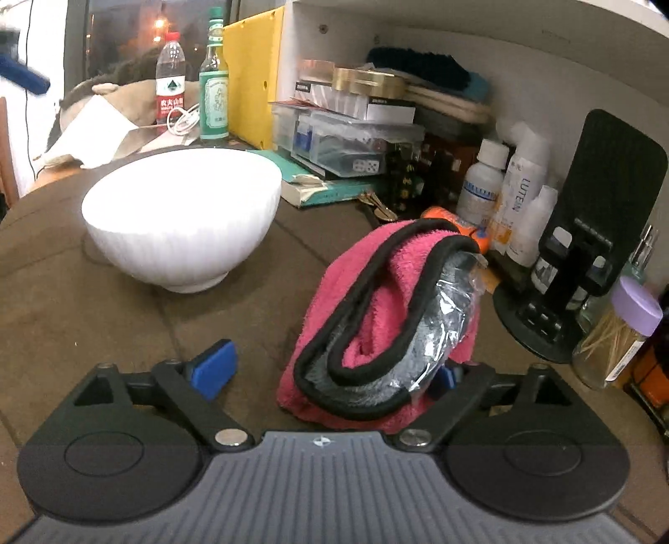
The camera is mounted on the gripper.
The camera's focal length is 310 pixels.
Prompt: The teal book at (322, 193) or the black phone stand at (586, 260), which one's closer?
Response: The black phone stand

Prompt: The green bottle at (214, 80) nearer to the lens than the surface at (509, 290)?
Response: No

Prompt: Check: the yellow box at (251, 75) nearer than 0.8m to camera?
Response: Yes

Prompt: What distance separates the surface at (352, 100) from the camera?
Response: About 0.275m

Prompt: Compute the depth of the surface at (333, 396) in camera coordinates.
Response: About 0.097m

